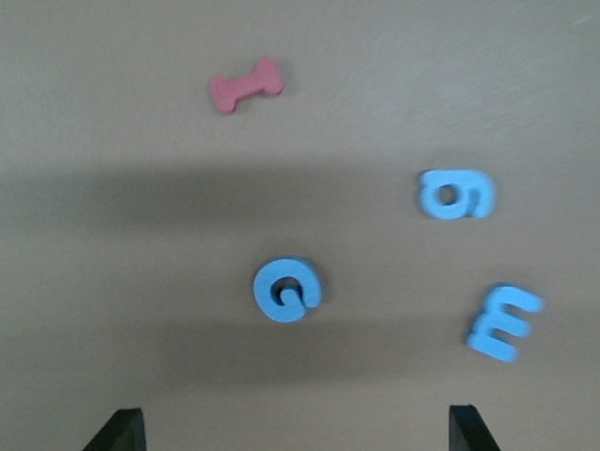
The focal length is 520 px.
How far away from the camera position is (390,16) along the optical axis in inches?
9.13

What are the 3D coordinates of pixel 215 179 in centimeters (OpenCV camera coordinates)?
(-4.0, -2.2, 24.9)

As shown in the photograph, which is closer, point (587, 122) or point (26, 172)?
point (587, 122)

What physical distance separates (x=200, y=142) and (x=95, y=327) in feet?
0.354

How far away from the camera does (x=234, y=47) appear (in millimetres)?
239

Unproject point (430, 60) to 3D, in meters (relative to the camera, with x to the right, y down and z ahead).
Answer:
(0.060, -0.076, 0.233)

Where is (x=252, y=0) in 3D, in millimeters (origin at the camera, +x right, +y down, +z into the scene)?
(-21, -102, 235)

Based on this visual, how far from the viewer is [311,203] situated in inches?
9.74

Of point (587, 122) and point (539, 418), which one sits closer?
point (587, 122)

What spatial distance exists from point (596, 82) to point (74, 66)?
24.3cm

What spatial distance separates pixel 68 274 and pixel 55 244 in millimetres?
16

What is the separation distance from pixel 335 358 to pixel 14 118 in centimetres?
19.3

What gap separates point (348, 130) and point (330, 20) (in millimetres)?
50

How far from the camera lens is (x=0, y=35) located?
0.246 meters

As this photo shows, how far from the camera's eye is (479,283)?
24.7 centimetres

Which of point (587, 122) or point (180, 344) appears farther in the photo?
point (180, 344)

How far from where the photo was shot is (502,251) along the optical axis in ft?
0.802

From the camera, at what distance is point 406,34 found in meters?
0.233

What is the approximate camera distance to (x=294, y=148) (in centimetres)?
24.4

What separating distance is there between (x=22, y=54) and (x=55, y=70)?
17 millimetres

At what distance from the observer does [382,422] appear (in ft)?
0.858
